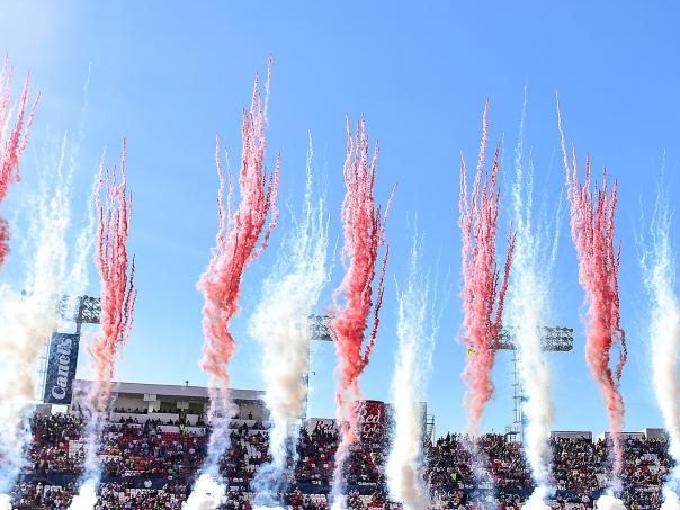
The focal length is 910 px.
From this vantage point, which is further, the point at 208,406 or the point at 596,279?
the point at 208,406

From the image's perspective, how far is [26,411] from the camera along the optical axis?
59587mm

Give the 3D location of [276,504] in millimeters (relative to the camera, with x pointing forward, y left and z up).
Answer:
(57680, 3891, -15599)

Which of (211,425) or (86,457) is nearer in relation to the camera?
(86,457)

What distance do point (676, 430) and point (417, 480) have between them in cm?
1923

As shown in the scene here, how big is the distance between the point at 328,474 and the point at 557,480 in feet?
52.3

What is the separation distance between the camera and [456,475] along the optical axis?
61826 millimetres

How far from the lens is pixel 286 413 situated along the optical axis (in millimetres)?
62668

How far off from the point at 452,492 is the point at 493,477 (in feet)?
13.2

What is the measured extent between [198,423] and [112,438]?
10935 millimetres

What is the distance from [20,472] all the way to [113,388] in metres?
19.5

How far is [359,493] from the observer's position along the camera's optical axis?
59929mm

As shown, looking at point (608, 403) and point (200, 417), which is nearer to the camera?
point (608, 403)

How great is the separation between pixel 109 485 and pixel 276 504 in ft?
32.9

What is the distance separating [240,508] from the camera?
55.4 meters

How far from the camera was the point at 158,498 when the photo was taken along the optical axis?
55249 millimetres

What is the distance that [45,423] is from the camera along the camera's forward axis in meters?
62.3

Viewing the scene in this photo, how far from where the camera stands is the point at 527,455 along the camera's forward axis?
6477 cm

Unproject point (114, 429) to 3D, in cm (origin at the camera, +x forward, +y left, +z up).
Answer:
(6397, 1524, -1190)

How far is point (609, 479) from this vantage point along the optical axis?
210 ft

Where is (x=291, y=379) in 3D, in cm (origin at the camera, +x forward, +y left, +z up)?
(6180, 321, -839)
